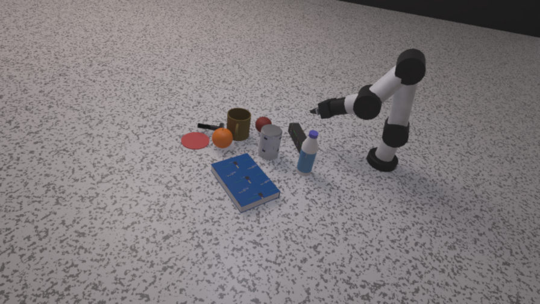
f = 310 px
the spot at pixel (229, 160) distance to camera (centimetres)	103.6
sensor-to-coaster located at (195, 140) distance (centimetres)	113.1
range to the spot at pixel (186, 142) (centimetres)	111.6
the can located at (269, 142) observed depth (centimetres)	105.3
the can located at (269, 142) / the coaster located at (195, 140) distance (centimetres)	28.1
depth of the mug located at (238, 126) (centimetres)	112.8
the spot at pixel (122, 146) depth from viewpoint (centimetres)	105.8
